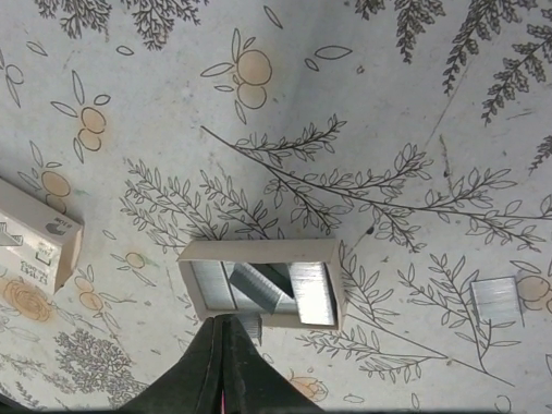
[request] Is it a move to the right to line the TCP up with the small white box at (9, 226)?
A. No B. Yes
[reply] A
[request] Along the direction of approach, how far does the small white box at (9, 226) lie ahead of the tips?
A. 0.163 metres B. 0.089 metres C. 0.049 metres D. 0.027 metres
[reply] C
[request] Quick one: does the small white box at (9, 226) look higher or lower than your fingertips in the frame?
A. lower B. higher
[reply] B
